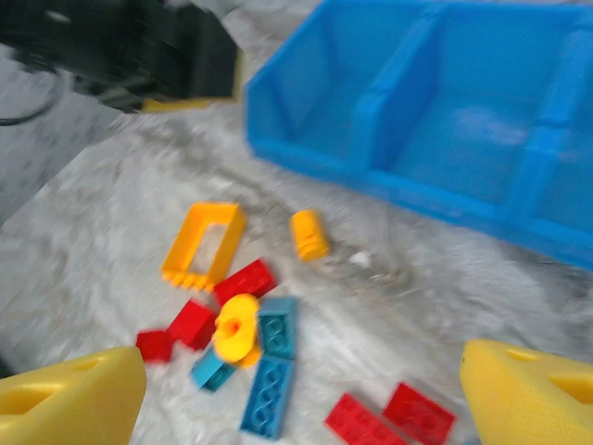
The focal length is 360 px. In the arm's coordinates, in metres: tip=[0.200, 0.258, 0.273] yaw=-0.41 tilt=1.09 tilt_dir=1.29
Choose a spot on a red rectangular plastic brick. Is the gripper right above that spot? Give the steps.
Red rectangular plastic brick: at (419, 416)
Spot straight below the gripper: (377, 443)
Error right in the picture ~ 0.036 m
Error up in the picture ~ 0.016 m
Picture right, in the arm's axes = (cos(yaw), sin(yaw)) = (cos(-0.41), sin(-0.41)) = (0.917, -0.399)
Picture up, in the arm's axes = (-sin(yaw), cos(yaw)) = (0.399, 0.917)
Move = error right * picture right + error up * picture up = 0.036 * (0.917, -0.399) + 0.016 * (0.399, 0.917) = (0.039, 0.000) m
New position = tip + move = (0.200, 0.258) + (0.039, 0.000) = (0.239, 0.258) m
Distance to move = sqrt(0.039**2 + 0.000**2) = 0.039 m
Lined up (within 0.02 m)? 0.039 >= 0.02, so no
